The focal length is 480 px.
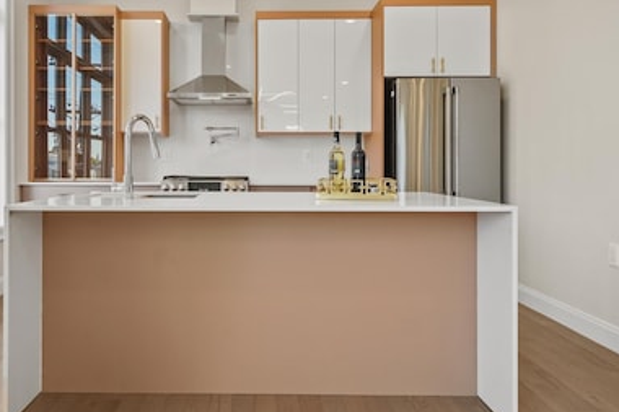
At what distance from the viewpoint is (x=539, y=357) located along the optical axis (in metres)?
2.80

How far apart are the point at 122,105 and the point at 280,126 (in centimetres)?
145

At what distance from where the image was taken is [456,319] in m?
2.29

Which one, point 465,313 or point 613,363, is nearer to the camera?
point 465,313

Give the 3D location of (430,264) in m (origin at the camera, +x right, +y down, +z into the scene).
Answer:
(0.53, 0.25, 2.26)

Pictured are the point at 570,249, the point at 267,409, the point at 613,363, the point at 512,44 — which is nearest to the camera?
the point at 267,409

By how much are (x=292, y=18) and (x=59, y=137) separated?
2339 millimetres

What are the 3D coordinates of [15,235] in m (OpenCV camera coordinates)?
(-1.20, 0.12, 1.84)

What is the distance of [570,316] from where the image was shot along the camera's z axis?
3274 millimetres

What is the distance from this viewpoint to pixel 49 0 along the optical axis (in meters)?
4.17

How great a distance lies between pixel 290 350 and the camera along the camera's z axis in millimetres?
2241

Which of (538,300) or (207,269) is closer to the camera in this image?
(207,269)

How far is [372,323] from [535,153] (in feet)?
6.81

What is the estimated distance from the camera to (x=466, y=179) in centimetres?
383

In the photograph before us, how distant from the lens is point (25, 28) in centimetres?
374

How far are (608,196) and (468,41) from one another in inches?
71.4

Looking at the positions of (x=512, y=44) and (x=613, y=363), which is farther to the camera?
(x=512, y=44)

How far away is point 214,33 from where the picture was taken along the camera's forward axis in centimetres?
434

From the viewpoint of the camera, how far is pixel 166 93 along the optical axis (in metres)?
4.17

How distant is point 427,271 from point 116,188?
266 centimetres

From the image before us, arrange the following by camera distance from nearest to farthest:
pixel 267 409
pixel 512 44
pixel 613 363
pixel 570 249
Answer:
pixel 267 409
pixel 613 363
pixel 570 249
pixel 512 44

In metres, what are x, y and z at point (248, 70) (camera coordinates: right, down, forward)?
(-0.61, -1.32, 4.52)

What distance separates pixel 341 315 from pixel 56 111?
3.20m
